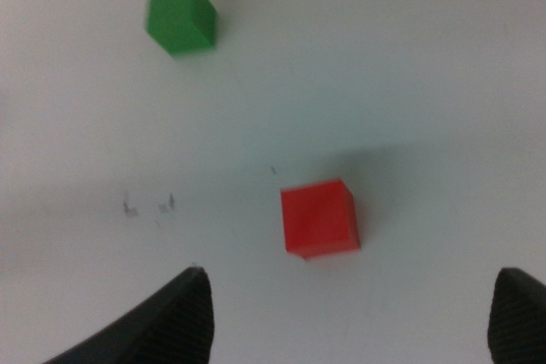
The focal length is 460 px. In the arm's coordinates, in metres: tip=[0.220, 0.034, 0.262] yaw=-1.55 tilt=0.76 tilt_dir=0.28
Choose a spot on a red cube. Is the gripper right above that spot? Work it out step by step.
Red cube: at (319, 220)
Where the gripper would land: (413, 346)
Offset right in the image ≈ -0.059 m
Offset up in the image ≈ 0.085 m
Image right, in the arm's axes = (cos(yaw), sin(yaw)) = (cos(-1.55), sin(-1.55)) = (0.021, -1.000)
Image up, in the arm's axes = (-sin(yaw), cos(yaw)) = (1.000, 0.021)
Move = offset right · image right + offset up · image up = -0.059 · (0.021, -1.000) + 0.085 · (1.000, 0.021) = (0.084, 0.061) m
Target = tip + move = (0.220, 0.034) + (0.084, 0.061) = (0.304, 0.095) m
Distance to move = √(0.084² + 0.061²) = 0.104 m
Lined up (within 0.02 m)? 0.104 ≥ 0.02, so no
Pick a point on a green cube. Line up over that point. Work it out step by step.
Green cube: at (181, 19)
Where the gripper would land: (413, 346)
Offset right in the image ≈ -0.200 m
Offset up in the image ≈ 0.298 m
Image right, in the arm's axes = (cos(yaw), sin(yaw)) = (cos(-1.55), sin(-1.55)) = (0.021, -1.000)
Image up, in the arm's axes = (-sin(yaw), cos(yaw)) = (1.000, 0.021)
Move = offset right · image right + offset up · image up = -0.200 · (0.021, -1.000) + 0.298 · (1.000, 0.021) = (0.294, 0.206) m
Target = tip + move = (0.220, 0.034) + (0.294, 0.206) = (0.514, 0.240) m
Distance to move = √(0.294² + 0.206²) = 0.359 m
Lined up already (within 0.02 m)? 0.359 ≥ 0.02, so no
